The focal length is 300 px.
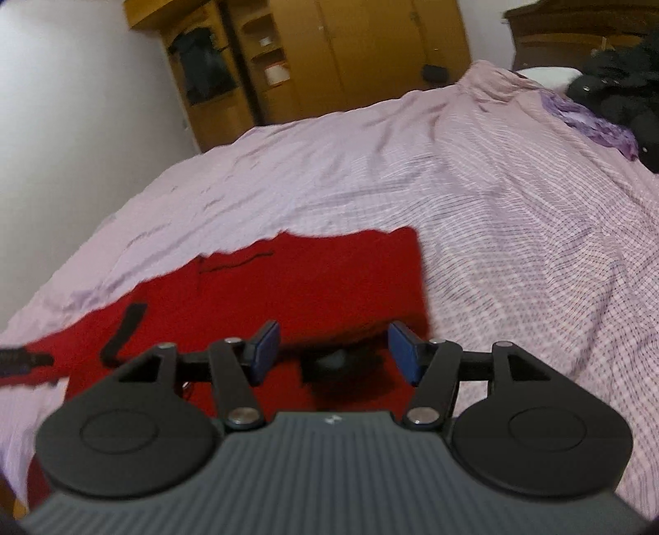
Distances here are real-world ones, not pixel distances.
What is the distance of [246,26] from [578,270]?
3.349 m

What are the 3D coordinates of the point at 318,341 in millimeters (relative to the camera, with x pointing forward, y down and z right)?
(237, 67, -11)

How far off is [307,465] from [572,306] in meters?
0.256

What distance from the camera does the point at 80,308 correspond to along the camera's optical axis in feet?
1.465

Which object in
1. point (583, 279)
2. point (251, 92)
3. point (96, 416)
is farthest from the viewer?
point (251, 92)

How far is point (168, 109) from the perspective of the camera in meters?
2.729

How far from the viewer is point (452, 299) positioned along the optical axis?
25.4 centimetres

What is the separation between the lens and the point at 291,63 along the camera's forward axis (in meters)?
2.262

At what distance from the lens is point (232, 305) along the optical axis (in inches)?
12.76

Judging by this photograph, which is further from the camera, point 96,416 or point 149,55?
point 149,55

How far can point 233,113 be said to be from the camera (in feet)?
9.399

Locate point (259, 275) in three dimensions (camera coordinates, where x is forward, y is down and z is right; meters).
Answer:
(0.368, 0.022, -0.089)

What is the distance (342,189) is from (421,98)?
0.960 metres

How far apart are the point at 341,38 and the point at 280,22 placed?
0.559 m

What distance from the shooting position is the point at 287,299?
1.001ft

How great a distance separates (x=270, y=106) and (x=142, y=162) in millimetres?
1313

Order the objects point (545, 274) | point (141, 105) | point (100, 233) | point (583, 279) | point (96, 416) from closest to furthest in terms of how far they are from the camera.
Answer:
point (96, 416)
point (583, 279)
point (545, 274)
point (100, 233)
point (141, 105)

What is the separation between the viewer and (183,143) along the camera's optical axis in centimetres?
301.0

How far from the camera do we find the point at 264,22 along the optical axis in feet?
7.618

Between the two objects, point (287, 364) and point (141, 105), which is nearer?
point (287, 364)

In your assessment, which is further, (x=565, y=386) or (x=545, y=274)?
(x=545, y=274)

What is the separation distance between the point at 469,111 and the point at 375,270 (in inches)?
26.90

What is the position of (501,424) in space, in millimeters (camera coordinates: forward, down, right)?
(49, 34, 34)
